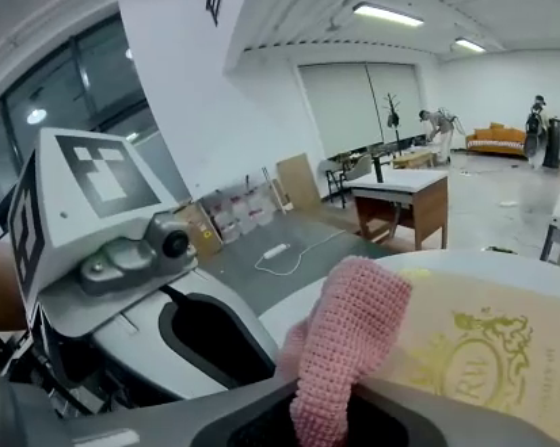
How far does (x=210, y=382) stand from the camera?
0.272ft

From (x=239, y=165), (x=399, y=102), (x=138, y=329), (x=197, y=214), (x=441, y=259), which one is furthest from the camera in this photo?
(x=399, y=102)

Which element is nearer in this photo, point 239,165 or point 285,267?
point 285,267

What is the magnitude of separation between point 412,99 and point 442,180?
513.9cm

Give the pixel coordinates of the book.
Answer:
(555, 381)

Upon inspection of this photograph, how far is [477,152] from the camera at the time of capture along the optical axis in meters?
4.00

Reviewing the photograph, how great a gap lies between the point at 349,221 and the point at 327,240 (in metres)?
0.71

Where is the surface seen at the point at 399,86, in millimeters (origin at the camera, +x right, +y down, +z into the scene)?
(2702, -3577, 4287)

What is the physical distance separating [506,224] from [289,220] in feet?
8.57

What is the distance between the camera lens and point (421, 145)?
483.1cm

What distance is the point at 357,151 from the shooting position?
425.8 cm

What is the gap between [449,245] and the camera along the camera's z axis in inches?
60.64

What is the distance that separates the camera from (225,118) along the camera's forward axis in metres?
3.26

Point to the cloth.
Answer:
[345, 340]

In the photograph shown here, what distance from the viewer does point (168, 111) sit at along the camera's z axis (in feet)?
9.80

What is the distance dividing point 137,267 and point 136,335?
0.04m

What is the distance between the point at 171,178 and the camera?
3368 mm

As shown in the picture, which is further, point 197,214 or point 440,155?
point 440,155

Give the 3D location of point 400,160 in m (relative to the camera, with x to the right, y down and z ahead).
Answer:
(2.217, -1.303, 3.521)
